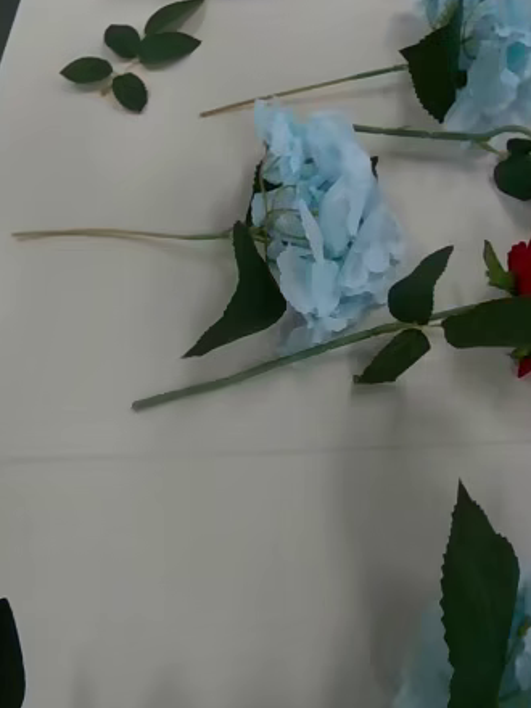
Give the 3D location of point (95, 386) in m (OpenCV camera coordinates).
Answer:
(-0.111, 0.021, 0.421)

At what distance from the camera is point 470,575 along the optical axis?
0.27 meters

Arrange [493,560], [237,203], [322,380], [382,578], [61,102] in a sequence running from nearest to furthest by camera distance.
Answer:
1. [493,560]
2. [382,578]
3. [322,380]
4. [237,203]
5. [61,102]

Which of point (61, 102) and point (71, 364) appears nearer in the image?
point (71, 364)

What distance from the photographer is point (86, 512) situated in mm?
387

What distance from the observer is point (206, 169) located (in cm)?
48.9

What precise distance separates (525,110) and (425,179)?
0.09m

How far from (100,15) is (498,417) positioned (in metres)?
0.52

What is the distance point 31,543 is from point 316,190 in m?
0.27

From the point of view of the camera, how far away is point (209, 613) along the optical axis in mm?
353

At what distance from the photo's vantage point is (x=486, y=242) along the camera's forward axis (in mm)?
387

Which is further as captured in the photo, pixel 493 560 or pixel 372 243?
pixel 372 243

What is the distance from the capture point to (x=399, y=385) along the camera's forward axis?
393 mm

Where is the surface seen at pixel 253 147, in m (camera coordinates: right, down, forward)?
(-0.010, -0.165, 0.493)

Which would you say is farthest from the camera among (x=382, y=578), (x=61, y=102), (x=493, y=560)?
(x=61, y=102)

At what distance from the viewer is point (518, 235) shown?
426 mm

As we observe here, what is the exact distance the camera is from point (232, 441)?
1.286ft

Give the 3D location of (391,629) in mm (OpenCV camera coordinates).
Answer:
(66, 143, 337)

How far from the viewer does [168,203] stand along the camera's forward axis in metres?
0.48

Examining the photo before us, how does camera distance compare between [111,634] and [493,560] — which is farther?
[111,634]

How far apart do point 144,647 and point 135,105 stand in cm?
41.1

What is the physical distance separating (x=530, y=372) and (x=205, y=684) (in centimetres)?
25.4

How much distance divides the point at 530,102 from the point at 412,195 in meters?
0.11
